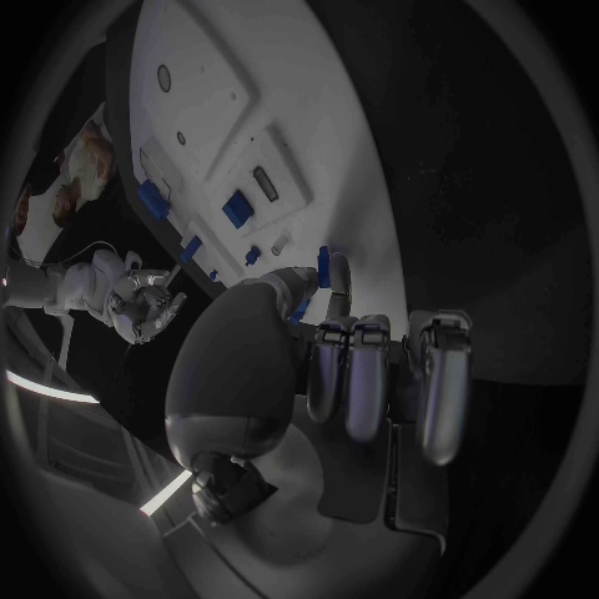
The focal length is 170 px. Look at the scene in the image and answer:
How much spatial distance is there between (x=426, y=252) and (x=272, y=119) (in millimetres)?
129

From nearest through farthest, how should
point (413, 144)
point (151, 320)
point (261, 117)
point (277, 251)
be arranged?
point (413, 144), point (261, 117), point (277, 251), point (151, 320)

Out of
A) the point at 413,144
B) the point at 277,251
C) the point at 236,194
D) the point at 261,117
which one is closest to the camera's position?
the point at 413,144

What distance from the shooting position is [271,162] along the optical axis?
9.8 centimetres

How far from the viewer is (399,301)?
5.65 inches

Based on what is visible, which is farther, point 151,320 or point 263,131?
point 151,320

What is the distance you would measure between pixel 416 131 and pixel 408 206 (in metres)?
0.04

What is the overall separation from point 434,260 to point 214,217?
0.798ft

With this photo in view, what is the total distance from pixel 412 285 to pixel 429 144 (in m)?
0.10

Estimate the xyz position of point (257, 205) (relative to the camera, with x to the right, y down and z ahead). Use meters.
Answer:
(-0.039, -0.066, 0.135)

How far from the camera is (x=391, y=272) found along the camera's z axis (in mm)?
127

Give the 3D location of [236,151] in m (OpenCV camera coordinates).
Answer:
(-0.053, -0.096, 0.111)

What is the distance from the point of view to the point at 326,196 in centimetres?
10.9

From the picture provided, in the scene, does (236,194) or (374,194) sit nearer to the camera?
(374,194)

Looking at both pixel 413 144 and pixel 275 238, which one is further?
pixel 275 238

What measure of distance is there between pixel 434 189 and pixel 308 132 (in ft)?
0.26

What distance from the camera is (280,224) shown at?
0.15 m

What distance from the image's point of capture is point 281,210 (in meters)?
0.13

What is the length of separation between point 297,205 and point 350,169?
0.141 feet

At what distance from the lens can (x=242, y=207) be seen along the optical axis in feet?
0.44

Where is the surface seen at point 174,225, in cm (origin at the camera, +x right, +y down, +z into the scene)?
(-26.7, -12.6, 28.1)

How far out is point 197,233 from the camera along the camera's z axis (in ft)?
0.74

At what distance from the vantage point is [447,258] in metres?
0.10
